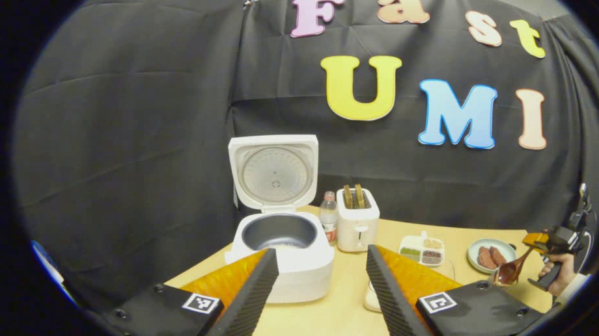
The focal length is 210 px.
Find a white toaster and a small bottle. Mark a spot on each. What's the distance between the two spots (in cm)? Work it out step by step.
White toaster: pixel (357, 222), depth: about 63.2 cm
Small bottle: pixel (329, 218), depth: about 68.1 cm
Difference across the image: about 9.1 cm
Depth difference = 68.1 - 63.2 = 4.9 cm
Straight-line distance = sqrt(difference across the image^2 + depth difference^2) = sqrt(9.1^2 + 4.9^2) = 10.3 cm
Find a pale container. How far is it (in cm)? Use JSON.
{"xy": [370, 297], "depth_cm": 41.0}
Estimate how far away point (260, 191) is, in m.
0.62
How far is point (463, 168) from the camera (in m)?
0.79
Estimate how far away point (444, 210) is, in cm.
85.7
